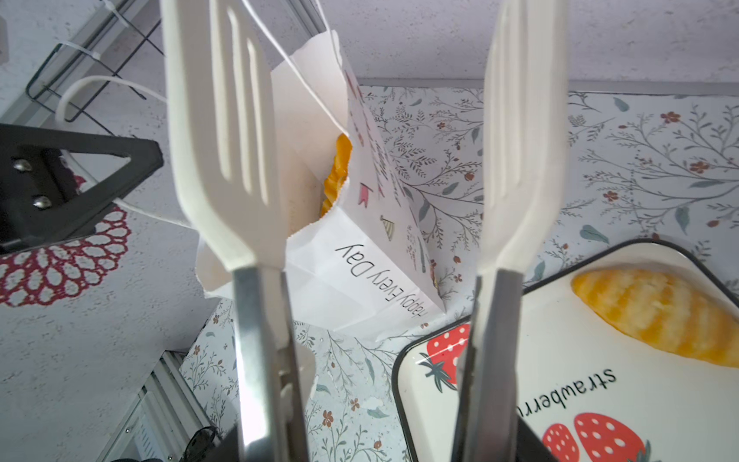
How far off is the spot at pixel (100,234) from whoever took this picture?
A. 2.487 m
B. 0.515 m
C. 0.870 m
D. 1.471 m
B. 0.515 m
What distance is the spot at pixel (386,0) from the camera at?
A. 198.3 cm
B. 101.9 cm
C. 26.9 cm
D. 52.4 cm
D. 52.4 cm
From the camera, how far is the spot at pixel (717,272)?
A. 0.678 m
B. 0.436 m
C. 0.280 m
C. 0.280 m
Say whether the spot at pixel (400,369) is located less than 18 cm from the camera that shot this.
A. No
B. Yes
A. No
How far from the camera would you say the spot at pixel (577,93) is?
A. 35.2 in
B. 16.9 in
B. 16.9 in
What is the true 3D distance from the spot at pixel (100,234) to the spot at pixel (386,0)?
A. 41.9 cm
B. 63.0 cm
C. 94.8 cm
B. 63.0 cm
